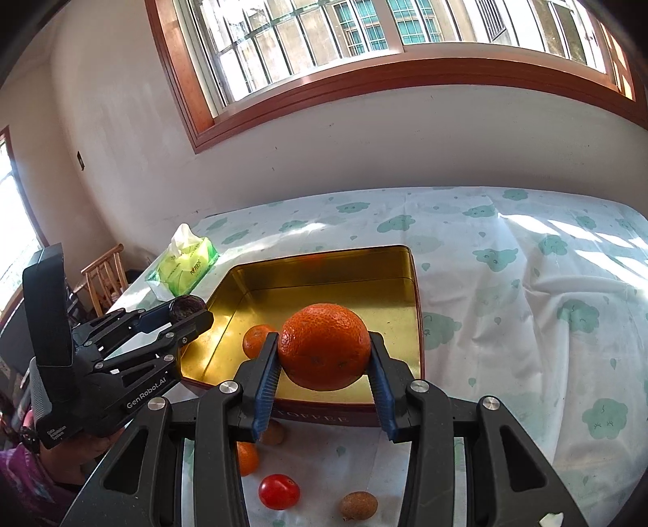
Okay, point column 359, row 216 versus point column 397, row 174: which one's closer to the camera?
Point column 359, row 216
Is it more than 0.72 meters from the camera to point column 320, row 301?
No
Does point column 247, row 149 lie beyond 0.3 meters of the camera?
Yes
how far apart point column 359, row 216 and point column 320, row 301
0.213 meters
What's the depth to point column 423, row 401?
0.068 meters
